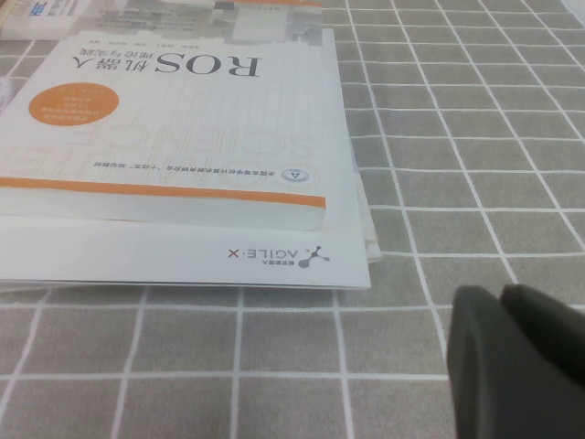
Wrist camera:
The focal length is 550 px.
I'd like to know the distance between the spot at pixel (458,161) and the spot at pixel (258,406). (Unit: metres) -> 0.224
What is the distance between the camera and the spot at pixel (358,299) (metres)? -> 0.282
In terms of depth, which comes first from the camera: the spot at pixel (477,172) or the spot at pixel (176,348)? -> spot at pixel (176,348)
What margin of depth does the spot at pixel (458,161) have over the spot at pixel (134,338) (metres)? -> 0.113
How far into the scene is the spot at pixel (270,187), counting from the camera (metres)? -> 0.286
